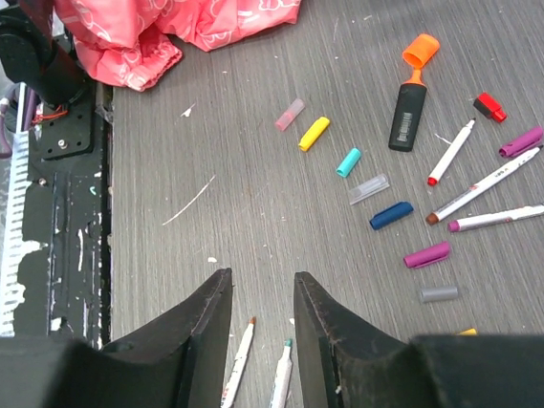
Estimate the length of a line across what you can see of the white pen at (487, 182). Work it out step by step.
Real span ≈ 13.3 cm
Endpoints: (428, 222), (541, 146)
Span in the image = √((541 − 428)² + (222 − 146)²) = 136 px
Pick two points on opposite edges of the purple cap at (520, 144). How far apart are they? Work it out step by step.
Real span ≈ 4.3 cm
Endpoints: (502, 155), (543, 132)
Span in the image = √((543 − 502)² + (155 − 132)²) = 47 px
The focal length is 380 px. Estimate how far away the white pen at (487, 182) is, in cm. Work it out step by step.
Depth = focal length × real span ÷ span in the image = 380 × 13.3 ÷ 136 = 37.2 cm
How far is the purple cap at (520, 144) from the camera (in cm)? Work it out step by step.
Depth = focal length × real span ÷ span in the image = 380 × 4.3 ÷ 47 = 34.8 cm
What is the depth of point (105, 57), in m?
0.459
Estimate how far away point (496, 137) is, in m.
0.375
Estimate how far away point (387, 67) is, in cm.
42.3
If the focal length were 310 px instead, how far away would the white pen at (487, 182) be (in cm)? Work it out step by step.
Depth = focal length × real span ÷ span in the image = 310 × 13.3 ÷ 136 = 30.3 cm
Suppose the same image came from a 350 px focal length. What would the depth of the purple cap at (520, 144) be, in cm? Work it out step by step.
Depth = focal length × real span ÷ span in the image = 350 × 4.3 ÷ 47 = 32.0 cm
